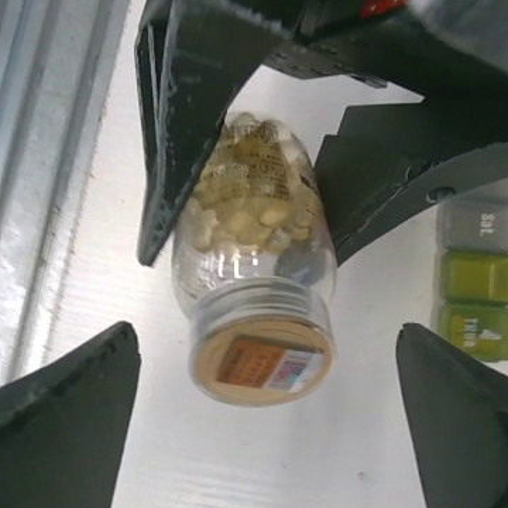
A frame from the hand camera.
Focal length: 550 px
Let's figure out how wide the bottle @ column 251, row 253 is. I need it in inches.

Roughly 1.9 inches

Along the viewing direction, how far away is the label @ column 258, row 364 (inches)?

Roughly 5.7 inches

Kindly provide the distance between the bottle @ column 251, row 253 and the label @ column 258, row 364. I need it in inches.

Roughly 1.2 inches

